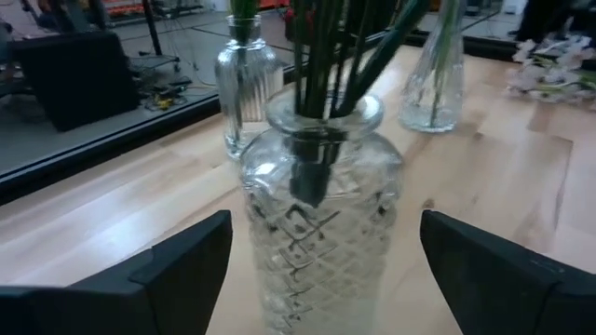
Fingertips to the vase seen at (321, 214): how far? approx 15mm
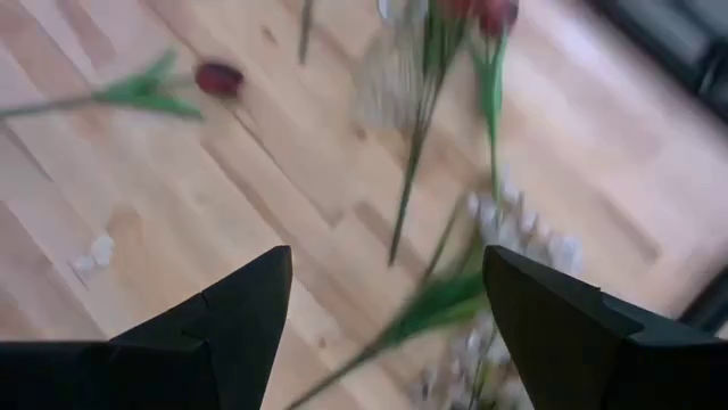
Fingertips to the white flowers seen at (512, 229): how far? approx 282mm
